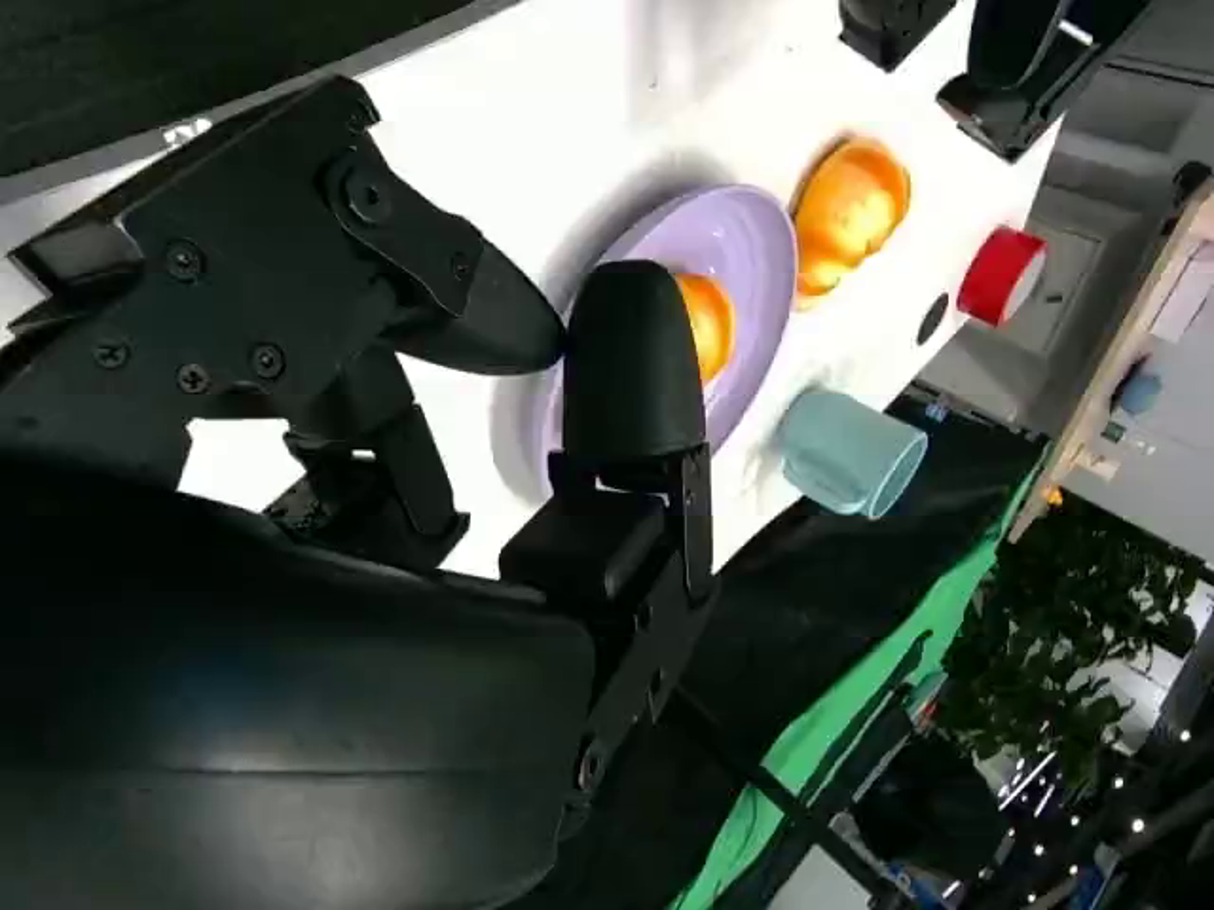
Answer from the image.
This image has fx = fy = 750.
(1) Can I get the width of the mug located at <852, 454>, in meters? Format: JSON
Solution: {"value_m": 0.115}
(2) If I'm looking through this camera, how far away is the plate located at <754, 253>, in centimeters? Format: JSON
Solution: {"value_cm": 40.2}
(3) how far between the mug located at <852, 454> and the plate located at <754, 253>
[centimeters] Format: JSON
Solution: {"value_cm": 21.2}
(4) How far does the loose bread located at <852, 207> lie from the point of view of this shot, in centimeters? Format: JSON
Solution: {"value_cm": 41.5}
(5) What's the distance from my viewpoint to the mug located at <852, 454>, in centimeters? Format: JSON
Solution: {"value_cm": 55.3}
